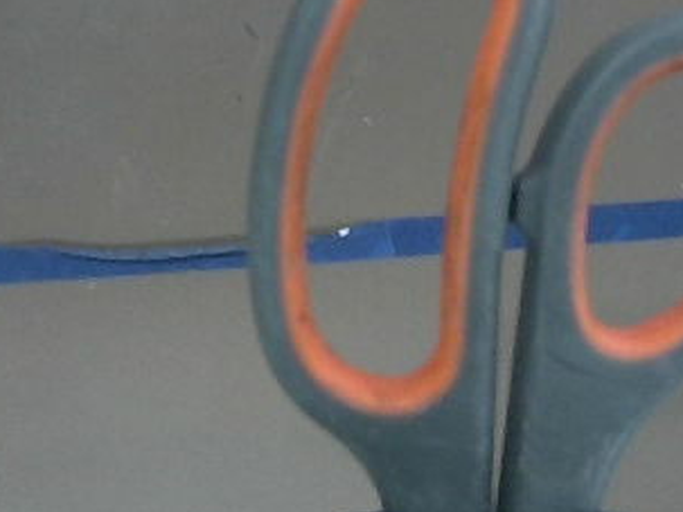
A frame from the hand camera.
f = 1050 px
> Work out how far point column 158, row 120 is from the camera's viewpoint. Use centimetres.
25.9 cm
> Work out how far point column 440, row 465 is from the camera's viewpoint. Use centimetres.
14.3 cm
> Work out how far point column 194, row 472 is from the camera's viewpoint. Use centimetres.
27.2 cm
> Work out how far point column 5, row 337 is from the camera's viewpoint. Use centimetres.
26.6 cm
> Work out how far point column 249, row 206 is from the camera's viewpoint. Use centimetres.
25.0 cm
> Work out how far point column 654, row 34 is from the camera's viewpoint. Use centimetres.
15.7 cm
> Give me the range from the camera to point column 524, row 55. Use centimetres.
13.7 cm
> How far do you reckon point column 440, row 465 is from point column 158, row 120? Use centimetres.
14.4 cm
